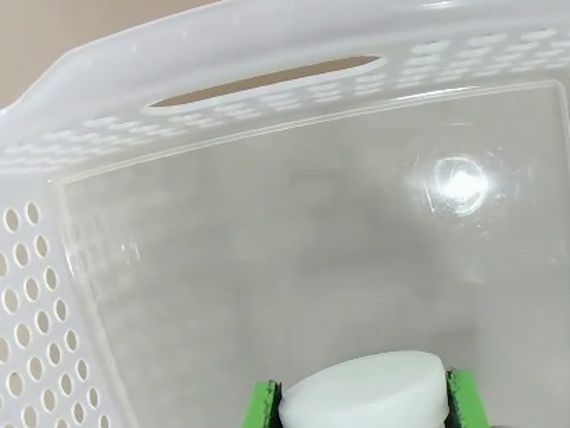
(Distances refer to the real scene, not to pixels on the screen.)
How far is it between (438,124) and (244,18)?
9.0 centimetres

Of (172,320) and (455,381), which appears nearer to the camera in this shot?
(455,381)

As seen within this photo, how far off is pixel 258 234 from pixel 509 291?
0.089m

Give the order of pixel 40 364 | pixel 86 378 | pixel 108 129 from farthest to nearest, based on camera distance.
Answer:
pixel 86 378 → pixel 40 364 → pixel 108 129

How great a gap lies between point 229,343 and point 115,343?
1.77 inches

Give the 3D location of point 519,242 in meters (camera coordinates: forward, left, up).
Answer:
(0.158, -0.079, -0.009)

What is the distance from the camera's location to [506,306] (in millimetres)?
162

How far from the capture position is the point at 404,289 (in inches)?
6.50

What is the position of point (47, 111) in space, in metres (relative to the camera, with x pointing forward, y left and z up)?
(0.094, 0.048, 0.021)

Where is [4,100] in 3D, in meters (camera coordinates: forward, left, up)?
(0.171, 0.109, 0.045)

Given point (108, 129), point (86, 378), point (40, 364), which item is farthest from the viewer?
point (86, 378)

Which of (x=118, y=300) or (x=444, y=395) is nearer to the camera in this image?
(x=444, y=395)

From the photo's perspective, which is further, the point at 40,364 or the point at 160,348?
the point at 160,348

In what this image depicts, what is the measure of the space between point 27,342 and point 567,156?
19.0 centimetres

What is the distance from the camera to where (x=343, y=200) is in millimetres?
163

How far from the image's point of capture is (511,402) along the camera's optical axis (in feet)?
0.549

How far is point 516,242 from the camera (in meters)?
0.158

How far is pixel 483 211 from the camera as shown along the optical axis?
15.7 centimetres

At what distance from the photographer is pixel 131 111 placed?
4.16 inches

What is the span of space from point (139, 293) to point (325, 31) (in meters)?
0.124

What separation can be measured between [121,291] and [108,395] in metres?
0.044

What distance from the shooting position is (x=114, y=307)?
178 mm

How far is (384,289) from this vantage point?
166 mm
